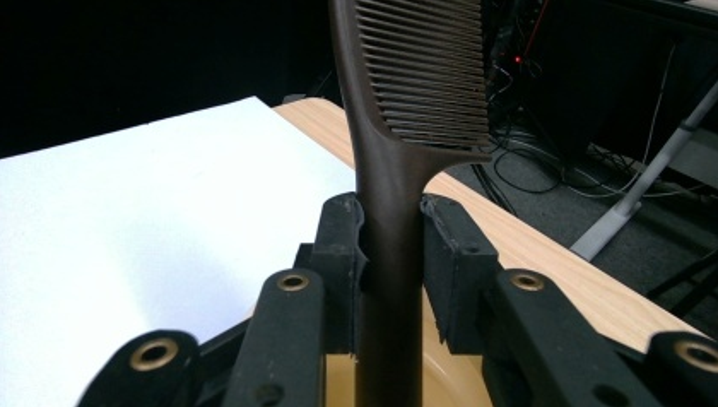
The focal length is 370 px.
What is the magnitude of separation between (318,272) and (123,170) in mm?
304

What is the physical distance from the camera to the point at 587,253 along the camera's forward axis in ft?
3.907

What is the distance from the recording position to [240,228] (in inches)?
10.76

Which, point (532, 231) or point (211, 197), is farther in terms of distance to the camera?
point (532, 231)

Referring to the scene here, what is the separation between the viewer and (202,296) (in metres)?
0.226

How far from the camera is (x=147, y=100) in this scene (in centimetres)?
80.1

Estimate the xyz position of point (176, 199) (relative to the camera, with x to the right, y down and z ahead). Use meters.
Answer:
(-0.142, -0.003, 0.288)

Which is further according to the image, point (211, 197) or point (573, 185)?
point (573, 185)

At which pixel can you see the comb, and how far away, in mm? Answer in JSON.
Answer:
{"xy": [399, 127], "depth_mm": 88}

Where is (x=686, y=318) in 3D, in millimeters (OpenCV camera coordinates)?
(972, 343, 1097)

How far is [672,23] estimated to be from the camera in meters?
0.666

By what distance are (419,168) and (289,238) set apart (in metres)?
0.197

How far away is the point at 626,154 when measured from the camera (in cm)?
158.5

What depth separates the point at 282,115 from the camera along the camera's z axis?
1.425ft

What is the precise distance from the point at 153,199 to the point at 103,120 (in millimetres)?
593

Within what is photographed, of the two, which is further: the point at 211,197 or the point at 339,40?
the point at 211,197

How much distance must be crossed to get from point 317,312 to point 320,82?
1.433m

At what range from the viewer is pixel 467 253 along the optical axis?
0.238ft
